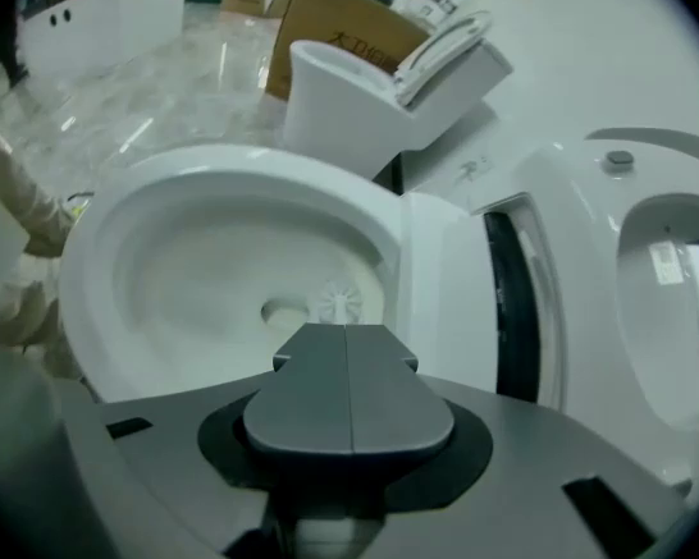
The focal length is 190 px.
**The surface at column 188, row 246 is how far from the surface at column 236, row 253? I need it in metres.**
0.075 m.

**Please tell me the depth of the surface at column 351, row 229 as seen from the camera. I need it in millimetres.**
309 mm.

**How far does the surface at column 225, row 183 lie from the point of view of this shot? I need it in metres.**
0.191 m.

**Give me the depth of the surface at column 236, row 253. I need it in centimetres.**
28.9 cm.

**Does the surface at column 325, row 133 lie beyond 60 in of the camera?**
No.

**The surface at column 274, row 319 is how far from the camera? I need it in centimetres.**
38.4 cm.

